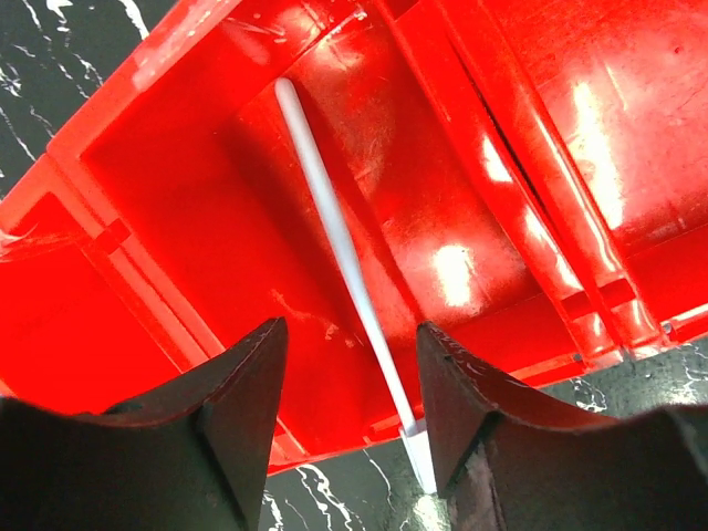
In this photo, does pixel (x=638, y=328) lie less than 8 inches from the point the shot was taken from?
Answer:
Yes.
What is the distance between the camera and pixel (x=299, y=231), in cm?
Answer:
It's about 21.1 centimetres away.
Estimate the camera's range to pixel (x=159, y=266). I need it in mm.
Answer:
The camera is 146 millimetres from pixel (x=159, y=266).
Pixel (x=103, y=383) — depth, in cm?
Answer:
23.4 centimetres from the camera.
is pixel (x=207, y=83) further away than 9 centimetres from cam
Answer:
Yes.
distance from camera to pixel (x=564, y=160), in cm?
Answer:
Looks like 10.2 centimetres.
